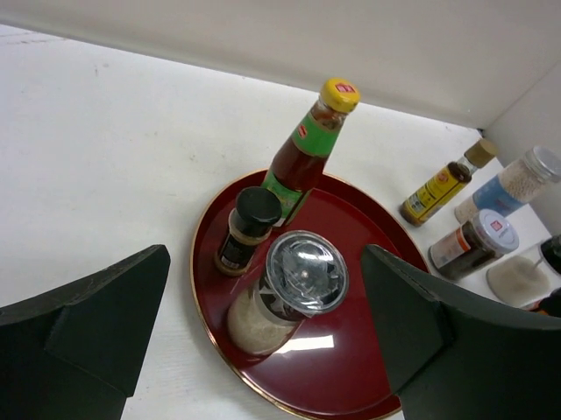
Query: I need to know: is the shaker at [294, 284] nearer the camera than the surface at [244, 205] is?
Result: yep
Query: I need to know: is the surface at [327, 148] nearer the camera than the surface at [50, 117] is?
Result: yep
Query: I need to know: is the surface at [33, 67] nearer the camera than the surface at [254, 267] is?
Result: nope
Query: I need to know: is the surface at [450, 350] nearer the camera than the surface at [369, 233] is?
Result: yep
